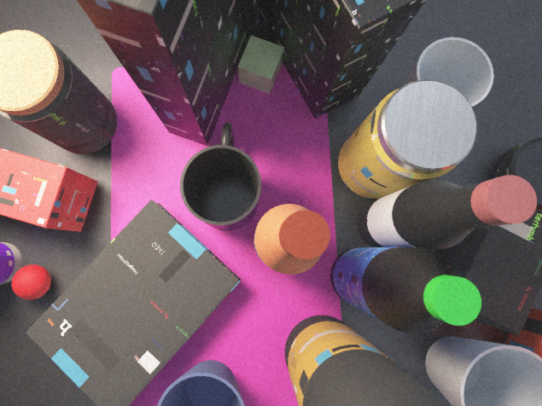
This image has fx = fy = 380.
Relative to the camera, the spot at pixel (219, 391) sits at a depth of forty-three centimetres.
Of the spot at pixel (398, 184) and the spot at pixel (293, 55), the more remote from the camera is the spot at pixel (293, 55).
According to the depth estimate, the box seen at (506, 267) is forty centimetres from the camera.
